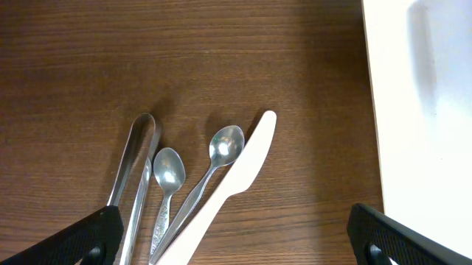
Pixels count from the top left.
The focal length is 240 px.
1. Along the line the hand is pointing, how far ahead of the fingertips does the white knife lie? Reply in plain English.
Along the tool axis, the white knife sits beyond the tool tip by 0.10 m.
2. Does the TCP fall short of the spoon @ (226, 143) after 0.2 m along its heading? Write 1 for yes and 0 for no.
0
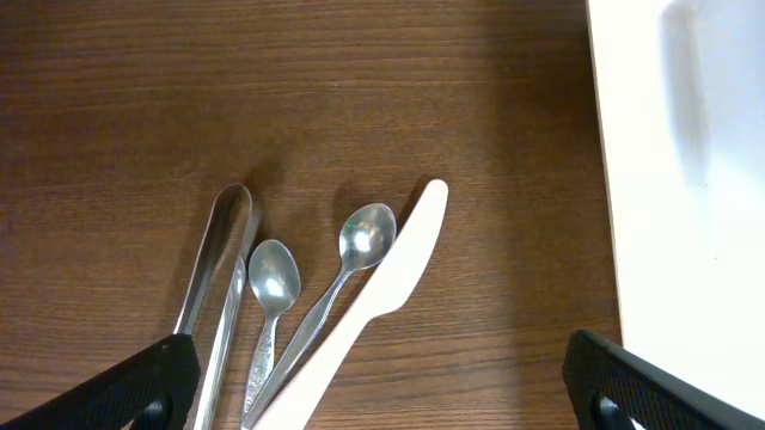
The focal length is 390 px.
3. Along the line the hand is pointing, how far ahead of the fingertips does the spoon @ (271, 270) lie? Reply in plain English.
Along the tool axis, the spoon @ (271, 270) sits beyond the tool tip by 0.09 m.
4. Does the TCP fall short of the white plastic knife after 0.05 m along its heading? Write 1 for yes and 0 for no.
1
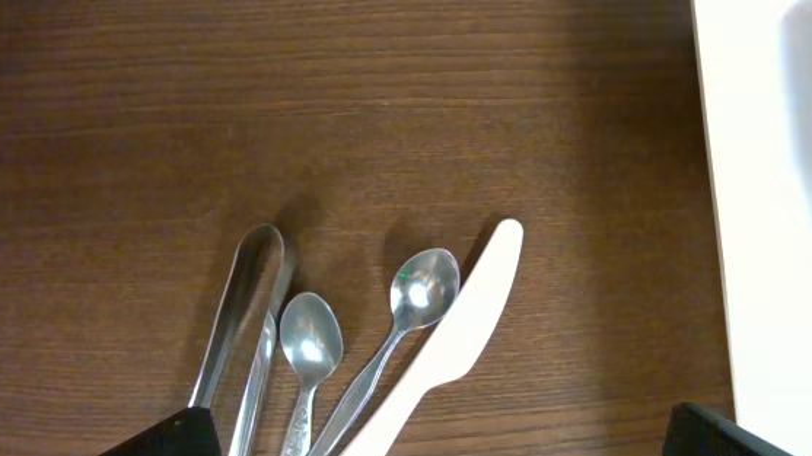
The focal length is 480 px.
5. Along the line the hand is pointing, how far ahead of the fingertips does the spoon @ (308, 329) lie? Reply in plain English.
Along the tool axis, the spoon @ (308, 329) sits beyond the tool tip by 0.09 m.
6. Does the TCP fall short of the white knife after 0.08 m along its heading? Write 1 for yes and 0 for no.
1
